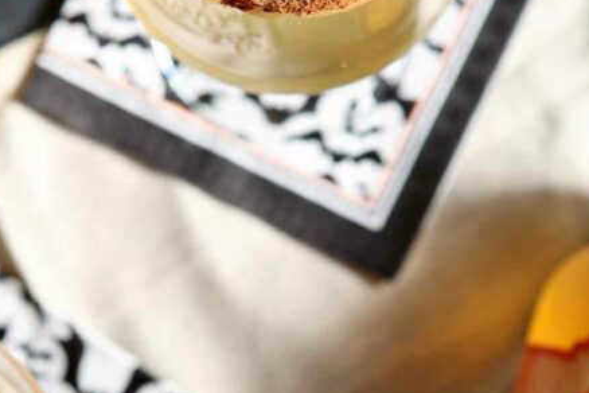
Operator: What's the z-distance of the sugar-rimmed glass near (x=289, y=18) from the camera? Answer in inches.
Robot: 16.2 inches.
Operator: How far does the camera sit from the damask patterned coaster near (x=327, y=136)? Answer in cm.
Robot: 54.4 centimeters.
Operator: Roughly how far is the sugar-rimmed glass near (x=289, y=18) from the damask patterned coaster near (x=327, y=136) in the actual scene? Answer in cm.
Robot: 13.6 centimeters.
